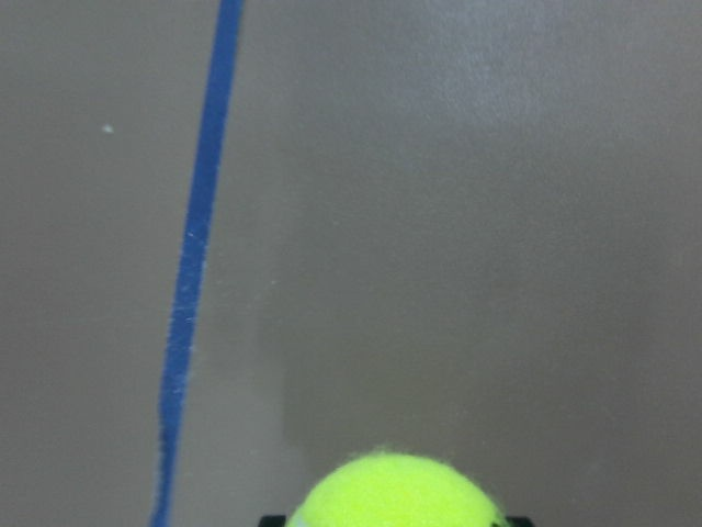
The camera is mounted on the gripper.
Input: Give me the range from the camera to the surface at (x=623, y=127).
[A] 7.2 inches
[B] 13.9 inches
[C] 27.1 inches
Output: [A] 7.2 inches
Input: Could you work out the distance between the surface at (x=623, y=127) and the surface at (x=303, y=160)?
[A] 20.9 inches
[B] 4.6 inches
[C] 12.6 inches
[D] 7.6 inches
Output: [B] 4.6 inches
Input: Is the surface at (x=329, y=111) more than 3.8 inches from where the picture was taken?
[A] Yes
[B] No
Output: [A] Yes
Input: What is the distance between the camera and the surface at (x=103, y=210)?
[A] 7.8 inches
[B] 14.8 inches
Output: [A] 7.8 inches
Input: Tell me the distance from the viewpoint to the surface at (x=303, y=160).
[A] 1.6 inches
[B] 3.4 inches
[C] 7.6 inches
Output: [C] 7.6 inches
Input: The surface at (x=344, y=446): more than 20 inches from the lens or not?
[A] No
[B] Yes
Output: [A] No
